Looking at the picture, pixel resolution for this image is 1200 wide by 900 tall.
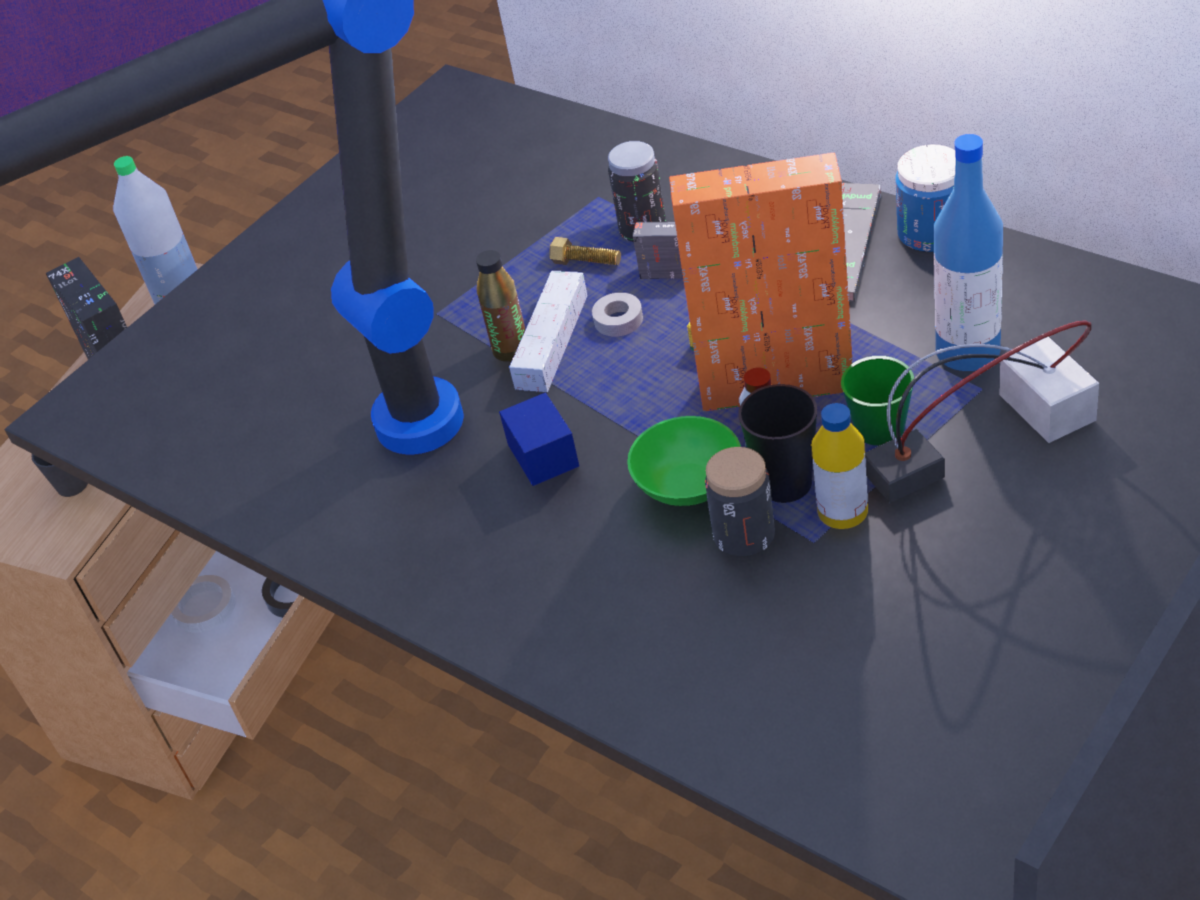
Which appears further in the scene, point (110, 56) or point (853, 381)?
point (110, 56)

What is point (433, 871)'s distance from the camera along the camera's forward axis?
8.960 ft

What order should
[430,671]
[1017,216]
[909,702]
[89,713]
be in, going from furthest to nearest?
[430,671]
[89,713]
[1017,216]
[909,702]

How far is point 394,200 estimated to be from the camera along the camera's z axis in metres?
1.850

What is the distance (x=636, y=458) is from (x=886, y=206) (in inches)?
22.15

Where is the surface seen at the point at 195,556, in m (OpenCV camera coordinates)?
(-0.654, 0.172, 2.758)

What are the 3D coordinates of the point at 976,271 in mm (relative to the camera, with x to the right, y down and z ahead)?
(421, -200, 1908)

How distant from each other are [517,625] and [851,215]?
751 millimetres

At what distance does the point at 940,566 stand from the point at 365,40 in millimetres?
808

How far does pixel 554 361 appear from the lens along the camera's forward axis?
211.1 centimetres

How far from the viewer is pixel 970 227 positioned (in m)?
1.876

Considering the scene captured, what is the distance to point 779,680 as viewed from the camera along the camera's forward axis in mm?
1742

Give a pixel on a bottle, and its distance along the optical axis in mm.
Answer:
(968, 263), 1900 mm

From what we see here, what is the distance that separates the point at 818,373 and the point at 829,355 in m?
0.030

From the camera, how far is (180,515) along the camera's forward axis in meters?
2.043

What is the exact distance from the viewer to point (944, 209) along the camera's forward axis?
6.217 feet

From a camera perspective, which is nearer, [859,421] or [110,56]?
[859,421]

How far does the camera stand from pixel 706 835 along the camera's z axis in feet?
8.866

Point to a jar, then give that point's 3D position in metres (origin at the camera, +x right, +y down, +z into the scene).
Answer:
(922,193), at (0.399, -0.318, 2.111)
